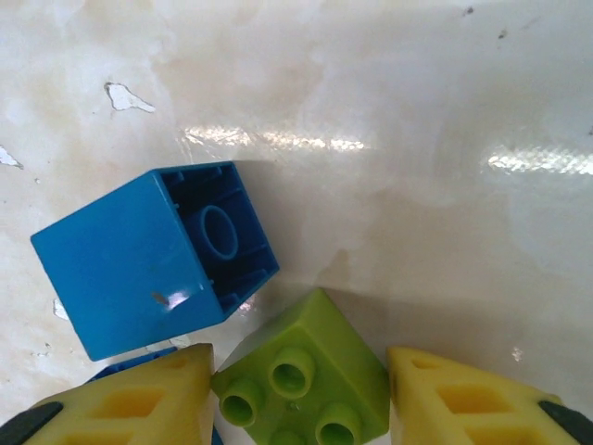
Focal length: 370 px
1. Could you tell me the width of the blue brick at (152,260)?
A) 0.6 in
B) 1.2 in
B
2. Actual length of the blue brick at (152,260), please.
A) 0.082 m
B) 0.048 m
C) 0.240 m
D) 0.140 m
B
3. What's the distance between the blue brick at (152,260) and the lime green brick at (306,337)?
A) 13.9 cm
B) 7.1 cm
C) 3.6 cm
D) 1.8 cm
C
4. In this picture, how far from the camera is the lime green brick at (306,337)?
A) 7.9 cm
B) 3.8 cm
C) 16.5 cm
A
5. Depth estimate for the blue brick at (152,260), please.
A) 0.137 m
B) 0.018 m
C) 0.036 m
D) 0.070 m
D
